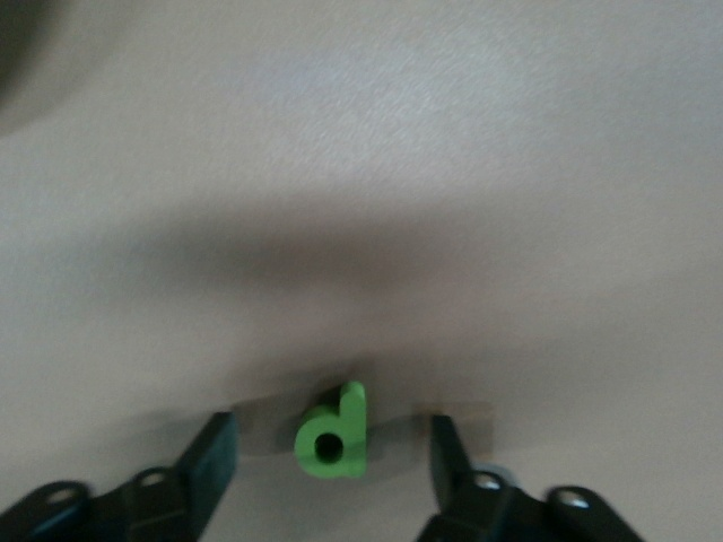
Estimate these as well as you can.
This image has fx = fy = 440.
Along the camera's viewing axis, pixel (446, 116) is 14 cm out.
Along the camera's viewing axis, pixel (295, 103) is 13 cm out.
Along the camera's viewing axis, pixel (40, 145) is 14 cm out.
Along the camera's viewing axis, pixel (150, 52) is 13 cm out.
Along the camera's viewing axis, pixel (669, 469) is 16 cm out.
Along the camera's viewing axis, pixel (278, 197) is 14 cm out.
